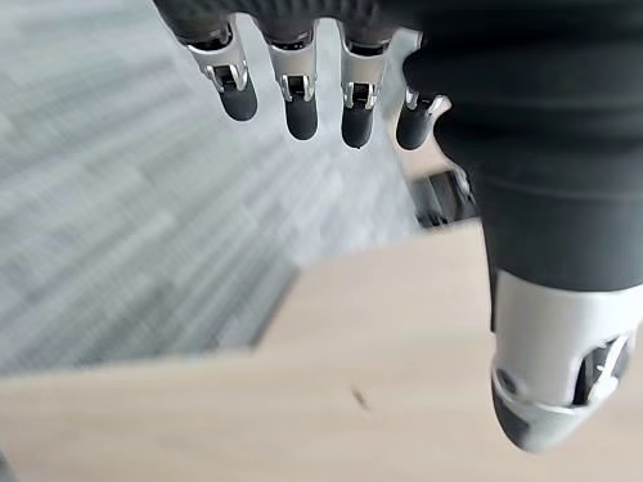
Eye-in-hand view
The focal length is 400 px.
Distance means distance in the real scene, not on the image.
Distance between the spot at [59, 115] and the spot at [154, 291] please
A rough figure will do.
363 millimeters
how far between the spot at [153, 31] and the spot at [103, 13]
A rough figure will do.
120 millimeters
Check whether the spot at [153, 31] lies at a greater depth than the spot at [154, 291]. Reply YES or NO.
YES
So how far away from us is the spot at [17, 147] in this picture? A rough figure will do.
666 millimeters
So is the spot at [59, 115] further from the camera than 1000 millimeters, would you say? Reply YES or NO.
NO
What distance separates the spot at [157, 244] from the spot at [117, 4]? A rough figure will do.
540 millimeters
